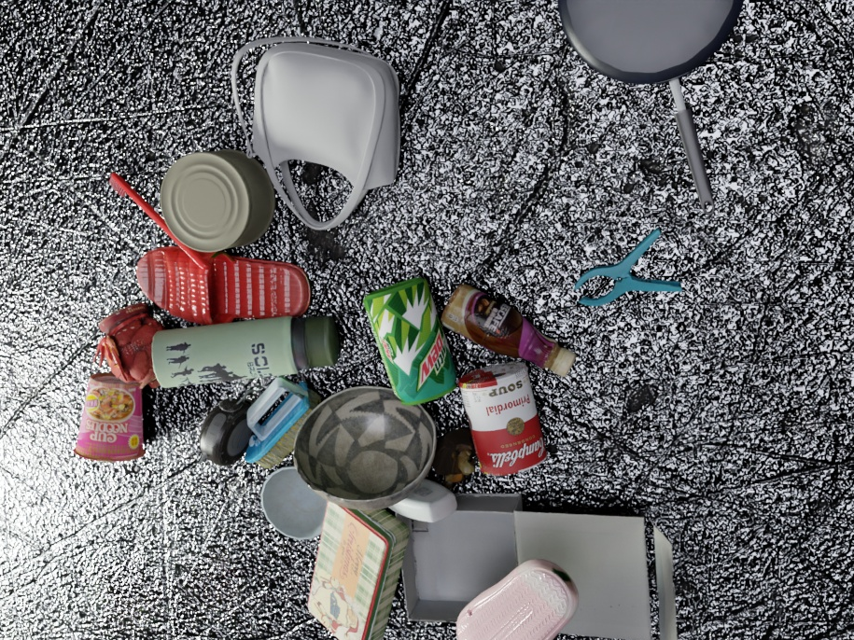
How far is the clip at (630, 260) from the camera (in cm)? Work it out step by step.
Opposite edges: (578, 302), (660, 230)
Actual size across the line of sight: about 12.8 cm
Size in the image = sqrt((660 - 578)^2 + (302 - 230)^2) = 109 px
Focal length: about 860 px
Depth = focal length * actual size / size in the image = 860 * 12.8 / 109 = 101.0 cm
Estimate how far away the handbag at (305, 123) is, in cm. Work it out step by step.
Opposite edges: (315, 38), (316, 230)
Actual size across the line of sight: about 23.7 cm
Size in the image = sqrt((316 - 315)^2 + (230 - 38)^2) = 192 px
Depth = focal length * actual size / size in the image = 860 * 23.7 / 192 = 106.2 cm
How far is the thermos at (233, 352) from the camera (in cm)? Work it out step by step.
Opposite edges: (152, 360), (339, 340)
Actual size across the line of sight: about 24.5 cm
Size in the image = sqrt((339 - 152)^2 + (360 - 340)^2) = 188 px
Depth = focal length * actual size / size in the image = 860 * 24.5 / 188 = 112.1 cm
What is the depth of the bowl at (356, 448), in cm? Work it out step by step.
Opposite edges: (294, 448), (435, 448)
Actual size across the line of sight: about 17.9 cm
Size in the image = 435 - 294 = 141 px
Depth = focal length * actual size / size in the image = 860 * 17.9 / 141 = 109.2 cm
